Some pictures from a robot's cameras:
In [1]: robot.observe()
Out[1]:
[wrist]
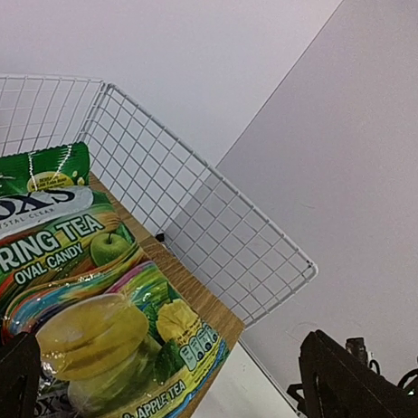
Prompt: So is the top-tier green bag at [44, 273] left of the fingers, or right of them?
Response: left

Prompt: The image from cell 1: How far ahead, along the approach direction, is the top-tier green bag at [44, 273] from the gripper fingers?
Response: 0.037 m

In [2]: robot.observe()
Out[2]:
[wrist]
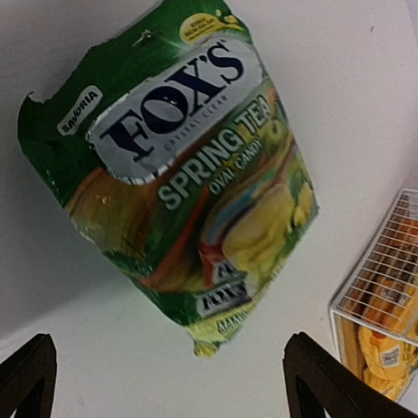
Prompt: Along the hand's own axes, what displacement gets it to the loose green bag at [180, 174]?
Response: 0.004 m right, 0.043 m up, 0.052 m forward

